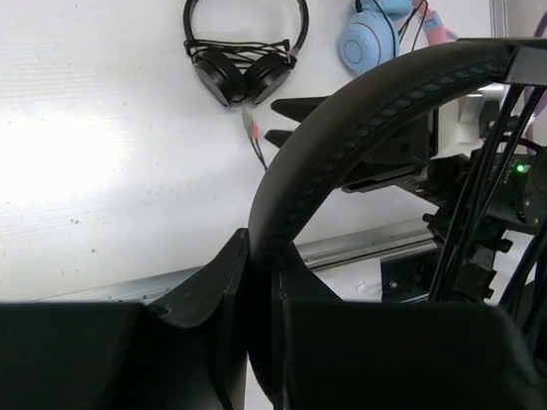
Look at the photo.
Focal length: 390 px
Operator: Out of the surface at [176, 153] and the surface at [390, 91], which one is the farther away?
Robot: the surface at [176, 153]
Operator: Work out how far the surface at [386, 42] is from the camera's viewpoint.
Robot: around 508 mm
Operator: distance from camera to the surface at [398, 200]?
Robot: around 628 mm
Operator: What is the depth separation between the surface at [343, 98] and the surface at [228, 96], the farther of the two?
Robot: around 352 mm
Operator: depth of the surface at [332, 77]
Robot: around 566 mm
